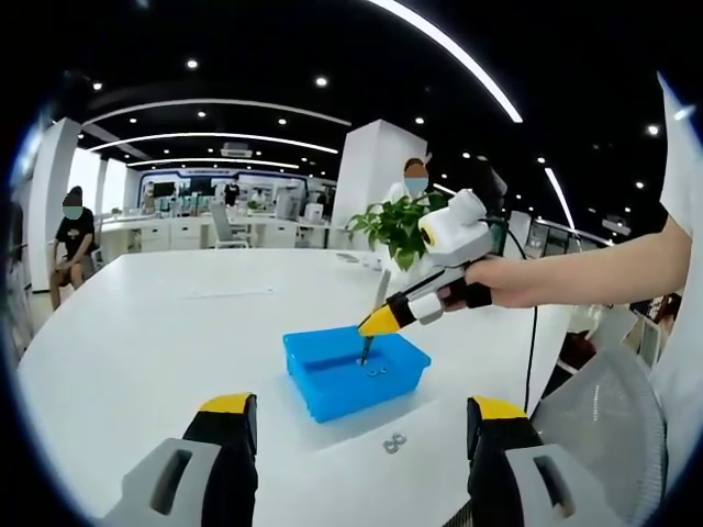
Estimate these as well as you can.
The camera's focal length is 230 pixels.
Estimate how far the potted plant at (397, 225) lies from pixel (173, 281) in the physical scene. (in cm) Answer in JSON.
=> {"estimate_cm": 71.2}
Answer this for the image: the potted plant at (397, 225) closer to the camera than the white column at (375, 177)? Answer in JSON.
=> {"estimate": true}
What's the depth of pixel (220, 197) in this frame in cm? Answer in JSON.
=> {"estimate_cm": 419.6}
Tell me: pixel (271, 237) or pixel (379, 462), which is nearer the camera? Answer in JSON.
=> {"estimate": "pixel (379, 462)"}
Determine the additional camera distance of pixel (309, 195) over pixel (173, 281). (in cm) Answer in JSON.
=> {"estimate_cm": 442.1}
